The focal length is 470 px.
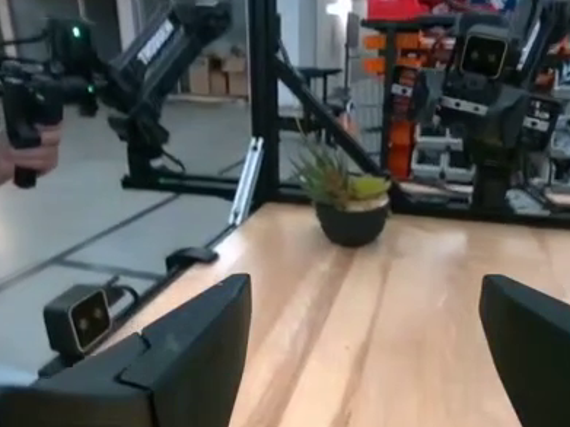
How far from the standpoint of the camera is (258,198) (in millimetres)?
792

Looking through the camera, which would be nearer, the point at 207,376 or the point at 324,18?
the point at 207,376

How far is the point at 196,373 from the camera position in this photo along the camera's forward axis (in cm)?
7.4

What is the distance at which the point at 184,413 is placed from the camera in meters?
0.071

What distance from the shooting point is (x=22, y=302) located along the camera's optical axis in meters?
2.104

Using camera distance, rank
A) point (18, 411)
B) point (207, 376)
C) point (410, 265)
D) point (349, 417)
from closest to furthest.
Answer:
1. point (18, 411)
2. point (207, 376)
3. point (349, 417)
4. point (410, 265)

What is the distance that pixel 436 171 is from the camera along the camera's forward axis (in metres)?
2.303

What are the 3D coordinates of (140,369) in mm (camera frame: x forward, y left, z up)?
(65, 19, -21)

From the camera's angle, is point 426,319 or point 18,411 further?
point 426,319

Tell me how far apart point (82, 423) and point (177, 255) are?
0.555m

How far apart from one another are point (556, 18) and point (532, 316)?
77.5 centimetres

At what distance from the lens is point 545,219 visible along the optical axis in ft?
2.163

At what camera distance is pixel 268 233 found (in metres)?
0.667

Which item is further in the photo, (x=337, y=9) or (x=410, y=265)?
(x=337, y=9)

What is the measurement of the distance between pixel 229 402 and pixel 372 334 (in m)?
0.364

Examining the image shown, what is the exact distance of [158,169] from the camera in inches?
35.18

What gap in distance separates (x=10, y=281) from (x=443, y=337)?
2.356 m

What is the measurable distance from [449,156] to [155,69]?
182.2cm

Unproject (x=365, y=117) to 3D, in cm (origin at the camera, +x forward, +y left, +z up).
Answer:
(285.1, -49.6, 59.0)

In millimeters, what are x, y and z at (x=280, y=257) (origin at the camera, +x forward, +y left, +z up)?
(594, 4, -55)

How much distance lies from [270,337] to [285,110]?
17.87 inches

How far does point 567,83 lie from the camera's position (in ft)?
6.464

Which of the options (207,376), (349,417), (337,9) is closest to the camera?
(207,376)
